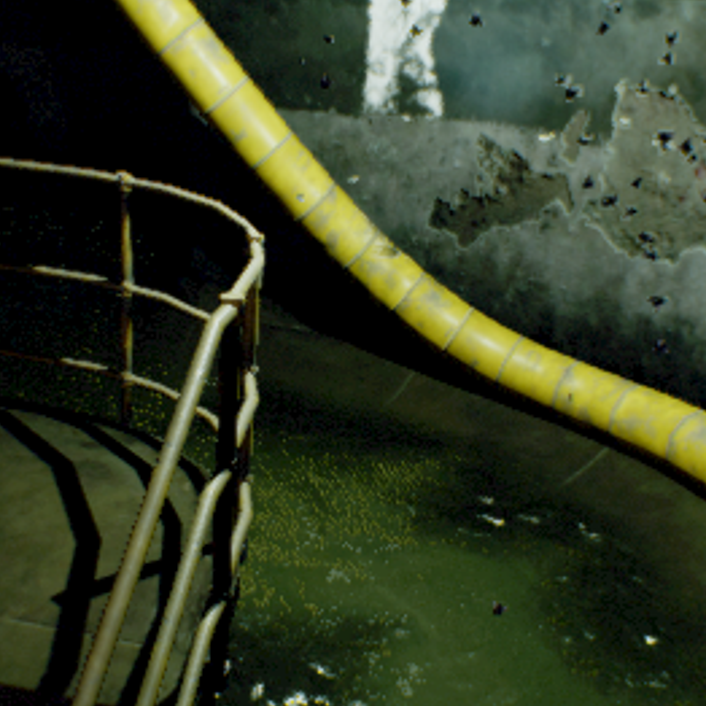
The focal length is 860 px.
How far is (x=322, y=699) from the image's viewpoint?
4.04 metres

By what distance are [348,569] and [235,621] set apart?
0.79 m

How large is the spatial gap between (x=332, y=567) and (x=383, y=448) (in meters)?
1.32

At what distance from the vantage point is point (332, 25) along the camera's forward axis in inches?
255

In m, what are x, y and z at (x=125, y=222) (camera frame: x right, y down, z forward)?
(-1.05, -0.60, 3.91)

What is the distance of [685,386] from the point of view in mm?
5735

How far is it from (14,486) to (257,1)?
4.39 metres

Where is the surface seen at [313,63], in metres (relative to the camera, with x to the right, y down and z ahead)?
(-0.31, -2.24, 6.65)

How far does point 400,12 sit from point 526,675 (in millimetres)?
4561

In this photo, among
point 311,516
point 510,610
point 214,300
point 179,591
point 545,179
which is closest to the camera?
point 179,591

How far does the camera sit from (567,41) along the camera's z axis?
5.81 metres

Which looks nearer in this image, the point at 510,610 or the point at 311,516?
the point at 510,610

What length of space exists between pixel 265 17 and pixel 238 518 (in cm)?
469

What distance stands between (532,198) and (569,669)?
3332mm

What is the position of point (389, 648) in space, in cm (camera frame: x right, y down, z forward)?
(18, 151, 441)

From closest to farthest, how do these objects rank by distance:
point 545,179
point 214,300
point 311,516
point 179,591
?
point 179,591
point 311,516
point 545,179
point 214,300

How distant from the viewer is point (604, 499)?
554 cm

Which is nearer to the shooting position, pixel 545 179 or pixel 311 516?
pixel 311 516

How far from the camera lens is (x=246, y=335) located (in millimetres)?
3138

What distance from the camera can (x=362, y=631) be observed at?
451 centimetres

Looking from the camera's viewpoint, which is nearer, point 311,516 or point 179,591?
point 179,591

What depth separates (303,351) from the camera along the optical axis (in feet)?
23.4

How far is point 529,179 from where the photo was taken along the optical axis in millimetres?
6274
